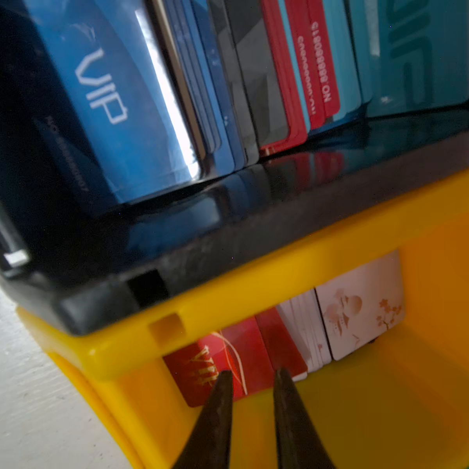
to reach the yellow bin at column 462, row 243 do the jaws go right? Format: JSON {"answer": true}
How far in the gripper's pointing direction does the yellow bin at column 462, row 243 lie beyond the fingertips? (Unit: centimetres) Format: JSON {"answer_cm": 3.4}
